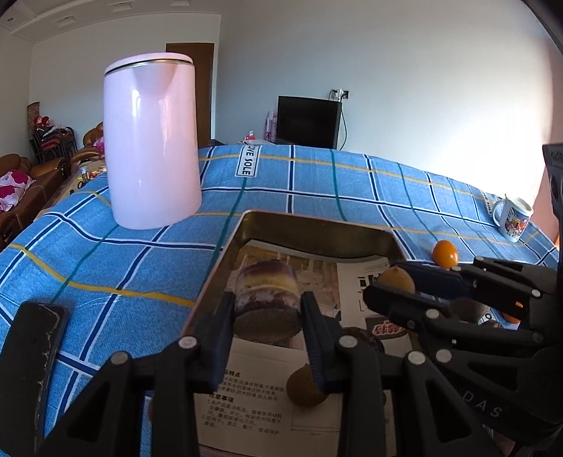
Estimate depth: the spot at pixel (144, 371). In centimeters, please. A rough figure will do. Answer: 6 cm
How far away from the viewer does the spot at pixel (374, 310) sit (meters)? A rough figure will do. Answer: 0.13 m
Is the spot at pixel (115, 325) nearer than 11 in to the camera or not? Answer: Yes
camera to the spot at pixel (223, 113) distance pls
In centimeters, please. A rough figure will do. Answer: 359 cm
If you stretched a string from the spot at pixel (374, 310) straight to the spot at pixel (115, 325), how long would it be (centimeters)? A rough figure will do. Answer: 19 cm
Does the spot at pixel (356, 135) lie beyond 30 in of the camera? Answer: Yes
